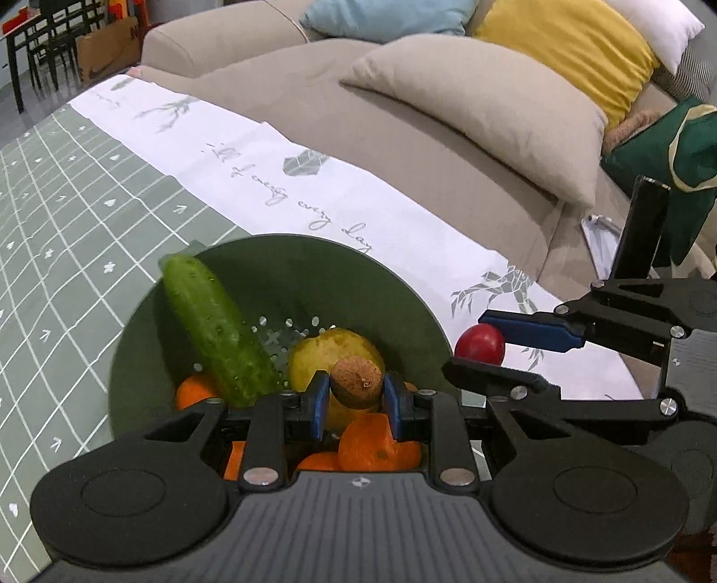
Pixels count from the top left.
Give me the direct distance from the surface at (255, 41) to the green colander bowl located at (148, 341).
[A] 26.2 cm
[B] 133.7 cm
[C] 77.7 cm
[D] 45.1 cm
C
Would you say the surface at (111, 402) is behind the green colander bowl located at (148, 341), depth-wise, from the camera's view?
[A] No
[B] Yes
A
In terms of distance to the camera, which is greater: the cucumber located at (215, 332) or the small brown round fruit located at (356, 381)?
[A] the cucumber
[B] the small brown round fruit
A
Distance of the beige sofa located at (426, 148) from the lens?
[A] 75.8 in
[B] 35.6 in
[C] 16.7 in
C
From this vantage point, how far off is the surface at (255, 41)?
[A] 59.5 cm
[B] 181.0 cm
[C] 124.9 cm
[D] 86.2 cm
A
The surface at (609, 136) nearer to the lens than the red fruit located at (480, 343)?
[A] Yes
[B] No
B
